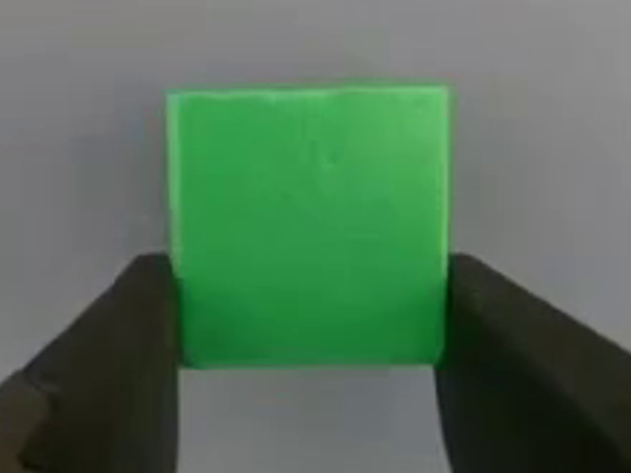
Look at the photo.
Please estimate how far the spot at pixel (x=365, y=282) lies from the green cube block seen at (x=308, y=199). (in meters) Just the number.
Answer:
0.011
Please estimate how far the spot at pixel (x=136, y=24) lies from the spot at pixel (x=210, y=359). (in meters) Just the number.
Answer:
0.053
Please estimate how far the spot at pixel (x=391, y=311) lies from the spot at pixel (x=506, y=394). (in meters) Just the number.
Answer:
0.019
Please estimate how far the spot at pixel (x=377, y=408) lies from the spot at pixel (x=494, y=356). (in meters) Just the number.
Answer:
0.055
From the camera, how far is the green cube block seen at (x=308, y=199) (meters)? Just the number.
Answer:
0.098
In terms of depth, which comes first from the camera: the spot at pixel (x=377, y=408) or the spot at pixel (x=391, y=311)?
Answer:
spot at pixel (x=391, y=311)
ok so the spot at pixel (x=136, y=24) and the spot at pixel (x=506, y=394), which one is further away from the camera in this shot
Answer:
spot at pixel (x=136, y=24)
How far does the camera sit from the spot at pixel (x=210, y=359) (meters)? Just the number.
Answer:
0.100
